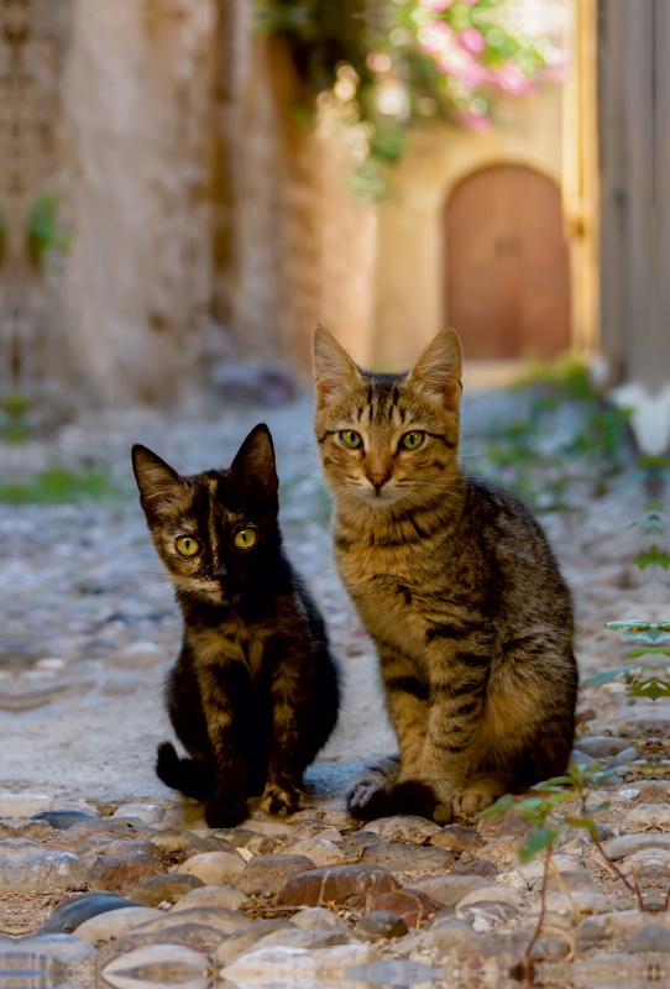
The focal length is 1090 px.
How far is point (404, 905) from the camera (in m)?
2.090
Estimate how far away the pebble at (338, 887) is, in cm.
216.8
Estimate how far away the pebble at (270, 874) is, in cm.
226.0
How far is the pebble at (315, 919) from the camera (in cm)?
203.7
